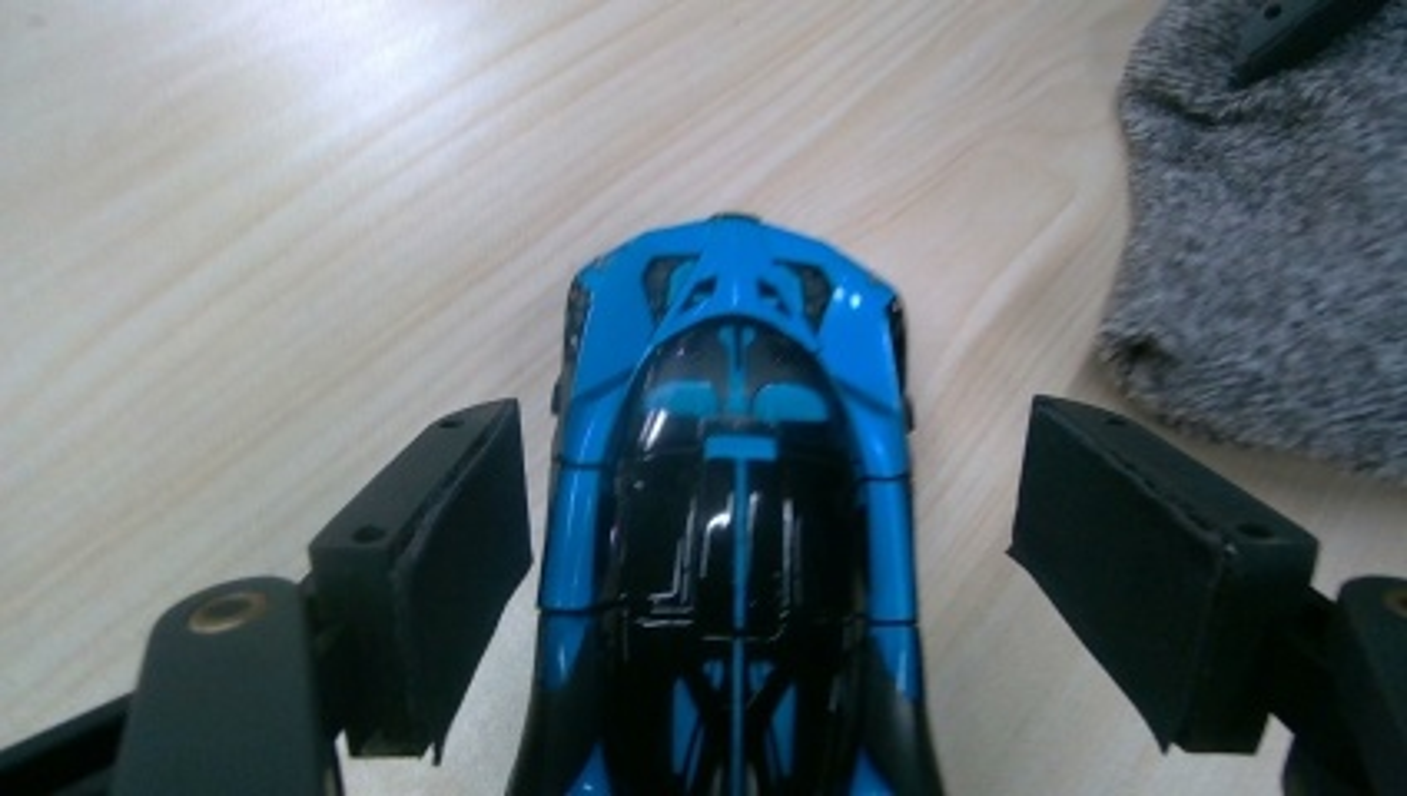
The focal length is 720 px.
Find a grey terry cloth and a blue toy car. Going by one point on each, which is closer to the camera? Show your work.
Grey terry cloth: at (1252, 336), depth ≈ 16.3 cm
Blue toy car: at (731, 671), depth ≈ 10.6 cm
Depths: 10.6 < 16.3
Closer: blue toy car
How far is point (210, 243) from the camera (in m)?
0.17
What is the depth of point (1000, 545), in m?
0.15
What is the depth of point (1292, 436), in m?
0.15
